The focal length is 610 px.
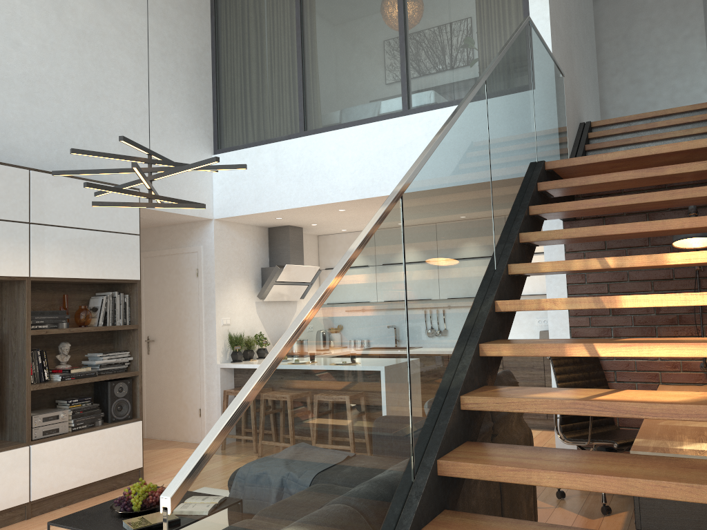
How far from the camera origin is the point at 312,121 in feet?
20.0

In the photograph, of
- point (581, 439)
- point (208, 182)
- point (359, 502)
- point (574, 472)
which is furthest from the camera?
point (208, 182)

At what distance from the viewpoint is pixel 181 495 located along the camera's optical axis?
1097 millimetres

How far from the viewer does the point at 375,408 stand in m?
1.78

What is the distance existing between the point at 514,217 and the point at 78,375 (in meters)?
3.48

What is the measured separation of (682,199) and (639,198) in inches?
7.7

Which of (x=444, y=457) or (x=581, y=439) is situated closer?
(x=444, y=457)

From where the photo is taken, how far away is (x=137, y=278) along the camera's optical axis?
17.1ft

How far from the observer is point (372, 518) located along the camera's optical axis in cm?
171

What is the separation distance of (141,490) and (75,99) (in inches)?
138

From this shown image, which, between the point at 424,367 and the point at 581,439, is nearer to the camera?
the point at 424,367

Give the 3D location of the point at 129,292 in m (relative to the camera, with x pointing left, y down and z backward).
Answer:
(1.94, 0.24, -5.29)

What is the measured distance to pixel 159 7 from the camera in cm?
612

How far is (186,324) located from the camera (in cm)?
674

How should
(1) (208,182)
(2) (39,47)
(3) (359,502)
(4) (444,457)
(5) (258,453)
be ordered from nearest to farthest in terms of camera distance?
(5) (258,453) → (3) (359,502) → (4) (444,457) → (2) (39,47) → (1) (208,182)

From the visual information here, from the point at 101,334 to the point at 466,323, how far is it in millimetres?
3819

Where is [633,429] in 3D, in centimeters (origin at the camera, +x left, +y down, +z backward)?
(-206, 121, -451)

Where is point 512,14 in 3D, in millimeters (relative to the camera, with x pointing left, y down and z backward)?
(-1335, -2099, -5136)

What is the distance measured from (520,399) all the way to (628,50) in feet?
25.8

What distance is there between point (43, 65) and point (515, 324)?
18.3ft

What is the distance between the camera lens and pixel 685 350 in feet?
6.99

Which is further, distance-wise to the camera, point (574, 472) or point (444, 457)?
point (444, 457)

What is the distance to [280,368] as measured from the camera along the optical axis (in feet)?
4.56
